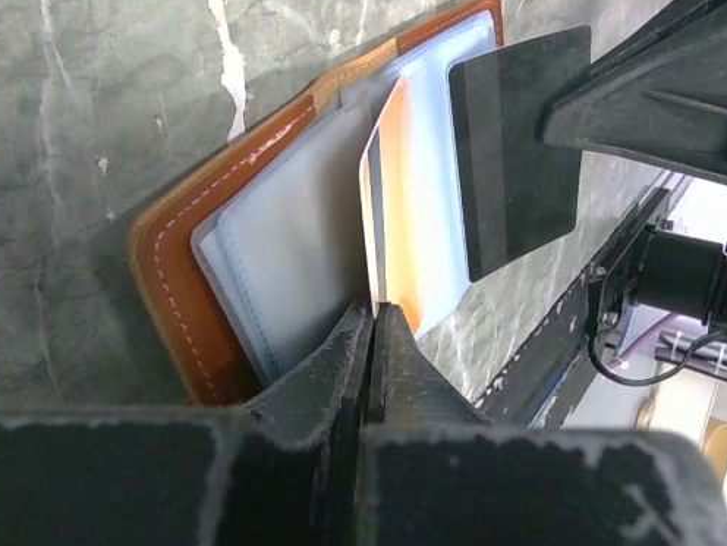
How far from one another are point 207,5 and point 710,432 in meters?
0.948

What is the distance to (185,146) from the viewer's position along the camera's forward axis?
0.117m

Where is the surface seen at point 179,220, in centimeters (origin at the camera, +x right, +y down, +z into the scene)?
(-3.5, -1.0, 11.3)

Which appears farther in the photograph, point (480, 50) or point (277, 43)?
point (480, 50)

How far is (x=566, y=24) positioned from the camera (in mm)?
254

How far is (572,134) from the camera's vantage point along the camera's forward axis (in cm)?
19.2

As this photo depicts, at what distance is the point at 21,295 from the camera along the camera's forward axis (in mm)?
100

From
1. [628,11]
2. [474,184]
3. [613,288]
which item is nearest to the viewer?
[474,184]

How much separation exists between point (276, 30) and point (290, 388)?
0.080 metres

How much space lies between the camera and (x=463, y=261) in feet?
0.690

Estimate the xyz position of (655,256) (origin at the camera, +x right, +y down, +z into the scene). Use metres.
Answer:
(0.228, -0.013, 0.431)

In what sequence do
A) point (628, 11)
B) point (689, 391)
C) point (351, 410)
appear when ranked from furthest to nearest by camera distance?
point (689, 391)
point (628, 11)
point (351, 410)

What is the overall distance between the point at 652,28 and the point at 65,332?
193 mm

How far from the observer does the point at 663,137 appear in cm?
19.3

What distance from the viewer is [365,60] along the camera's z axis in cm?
14.9

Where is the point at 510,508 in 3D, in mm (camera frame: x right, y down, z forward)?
(8, 13, 31)

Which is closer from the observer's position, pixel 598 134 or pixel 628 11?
pixel 598 134

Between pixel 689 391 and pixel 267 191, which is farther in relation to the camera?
pixel 689 391

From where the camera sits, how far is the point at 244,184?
0.125 m

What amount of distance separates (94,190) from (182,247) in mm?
19

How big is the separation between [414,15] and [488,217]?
0.248ft

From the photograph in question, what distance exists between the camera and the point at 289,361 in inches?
5.59

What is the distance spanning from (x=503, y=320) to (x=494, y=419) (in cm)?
5.7
